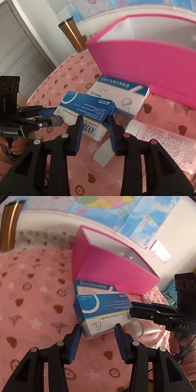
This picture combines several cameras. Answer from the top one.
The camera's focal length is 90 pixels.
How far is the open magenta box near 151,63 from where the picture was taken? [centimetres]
Maybe 10.5 centimetres.

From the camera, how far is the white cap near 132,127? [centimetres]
The camera is 10.8 centimetres from the white cap near 132,127.

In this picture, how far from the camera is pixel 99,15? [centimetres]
Pixel 99,15 sits about 30.9 centimetres away.

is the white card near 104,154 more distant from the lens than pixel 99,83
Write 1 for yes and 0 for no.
0

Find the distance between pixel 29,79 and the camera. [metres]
Roughly 0.988 metres.

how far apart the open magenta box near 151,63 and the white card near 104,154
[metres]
Best guess: 0.133 metres.

